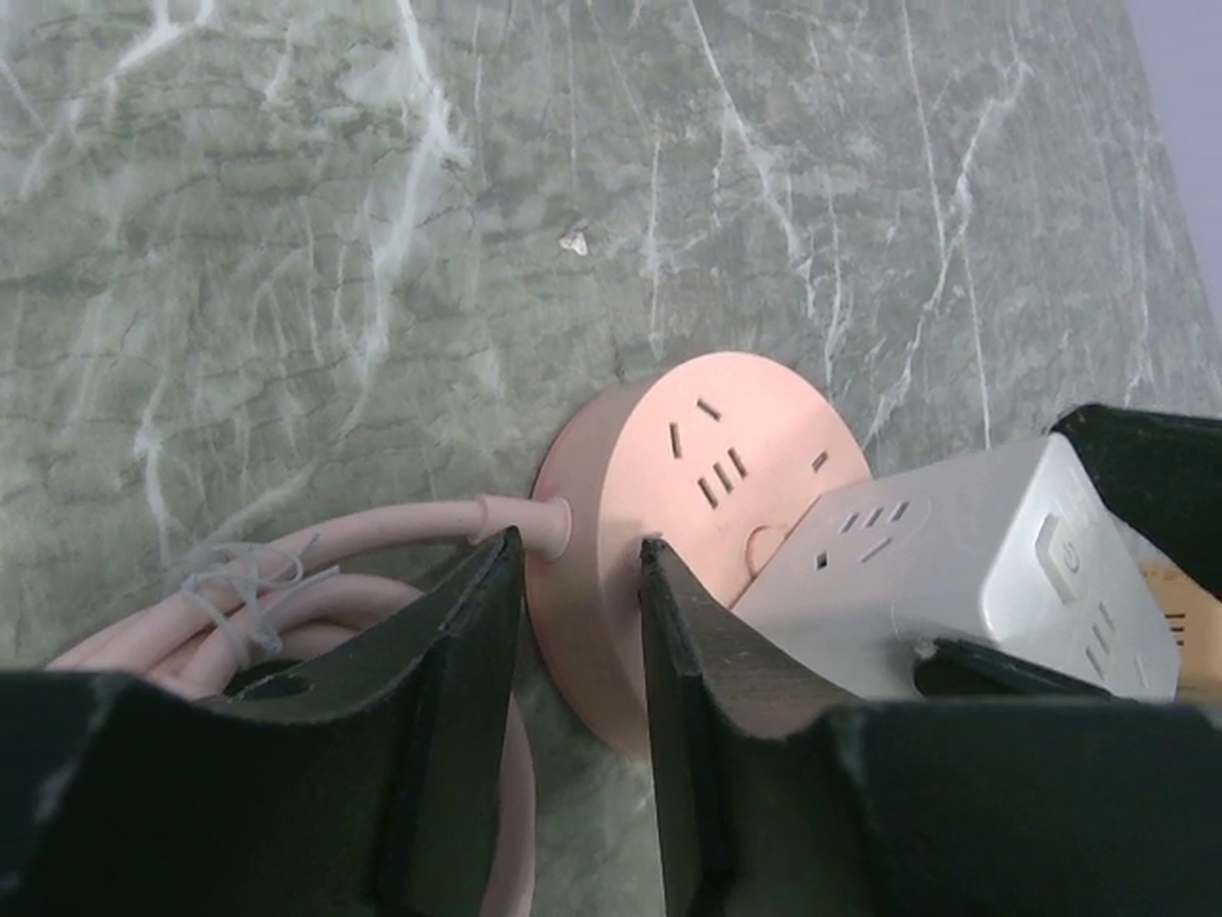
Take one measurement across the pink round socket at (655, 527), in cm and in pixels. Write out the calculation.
Physical size: about 9.3 cm
Endpoints: (546, 666), (783, 367)
Size in the image = sqrt((783 - 546)^2 + (666 - 367)^2) = 382 px
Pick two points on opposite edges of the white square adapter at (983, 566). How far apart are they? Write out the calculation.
Physical size: about 7.3 cm
Endpoints: (766, 566), (1137, 566)
Size in the image = 1137 - 766 = 371 px
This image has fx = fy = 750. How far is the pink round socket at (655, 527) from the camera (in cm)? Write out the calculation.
Distance from the camera = focal length * physical size / size in the image = 750 * 9.3 / 382 = 18.3 cm
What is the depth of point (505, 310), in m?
0.178
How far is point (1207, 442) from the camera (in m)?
0.134
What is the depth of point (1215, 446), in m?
0.133
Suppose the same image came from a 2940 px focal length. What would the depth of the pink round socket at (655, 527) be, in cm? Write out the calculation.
Distance from the camera = focal length * physical size / size in the image = 2940 * 9.3 / 382 = 71.6 cm
